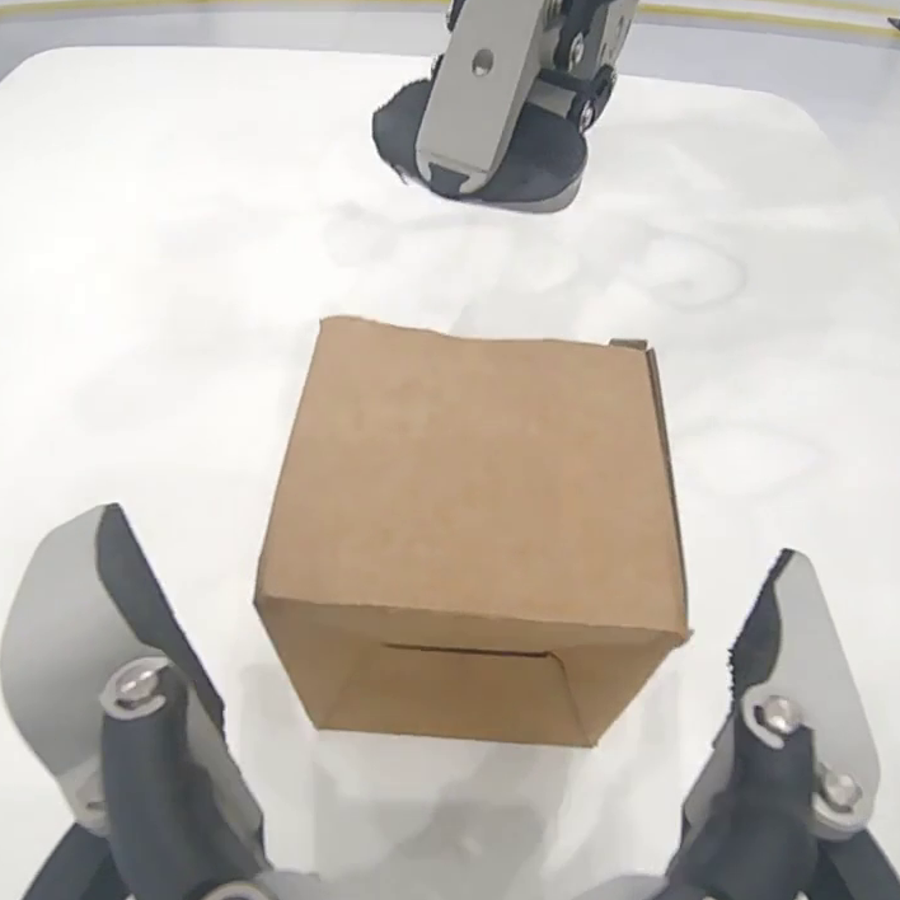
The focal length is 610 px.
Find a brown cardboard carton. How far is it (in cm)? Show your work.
Location: (470, 561)
Opposite edges: (270, 518), (679, 547)
Size in pixels = √((679 - 270)² + (547 - 518)²) = 410 px
Physical size ≈ 7.5 cm
Depth = focal length × physical size / size in pixels = 610 × 7.5 / 410 = 11.2 cm
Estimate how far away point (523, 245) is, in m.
0.32
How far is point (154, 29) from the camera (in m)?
2.08
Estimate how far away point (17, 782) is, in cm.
15.7
